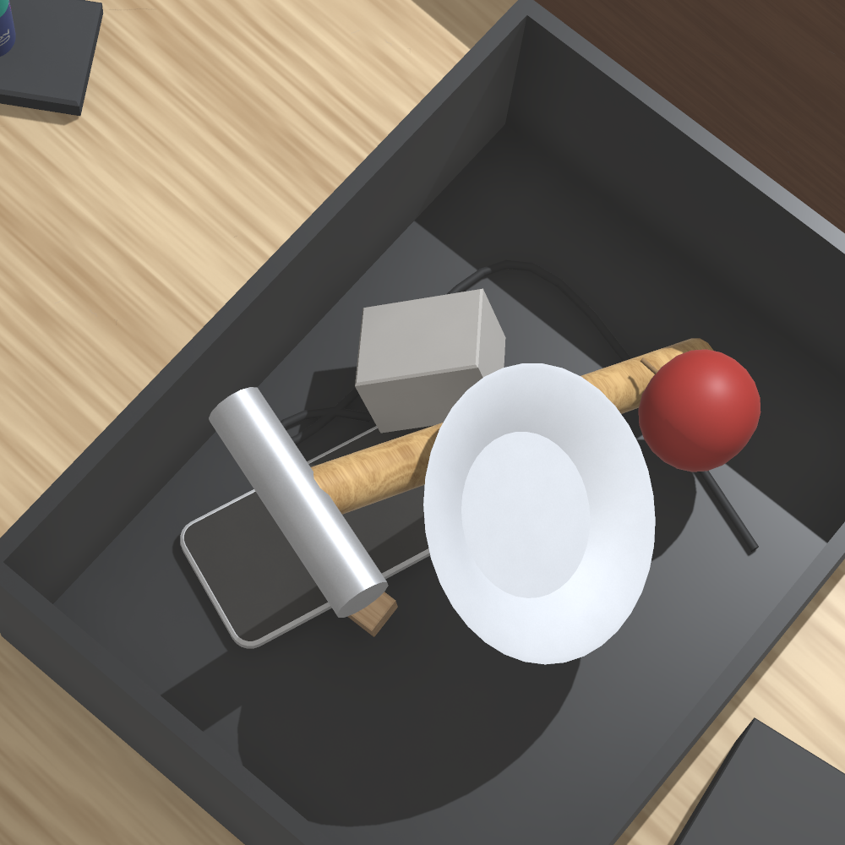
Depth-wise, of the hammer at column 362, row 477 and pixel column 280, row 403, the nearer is the hammer at column 362, row 477.
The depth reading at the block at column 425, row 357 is 1205 mm.
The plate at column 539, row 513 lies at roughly 1160 mm from the camera.
